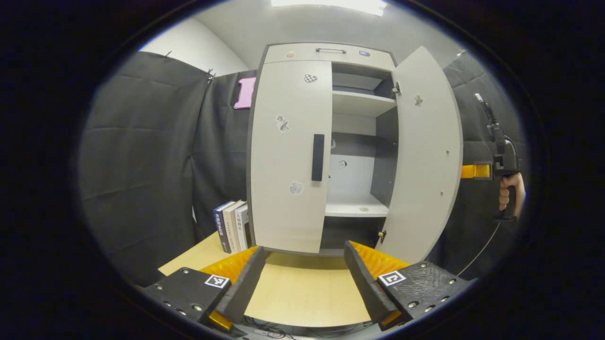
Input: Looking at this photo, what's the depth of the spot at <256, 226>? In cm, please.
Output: 52.8 centimetres
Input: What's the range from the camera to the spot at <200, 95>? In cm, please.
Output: 88.7 centimetres
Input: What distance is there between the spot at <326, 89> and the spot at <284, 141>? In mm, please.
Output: 245 millimetres
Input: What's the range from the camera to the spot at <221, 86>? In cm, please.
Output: 95.2 centimetres
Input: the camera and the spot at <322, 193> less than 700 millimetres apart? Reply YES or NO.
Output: YES
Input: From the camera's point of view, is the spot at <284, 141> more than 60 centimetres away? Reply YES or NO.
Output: NO
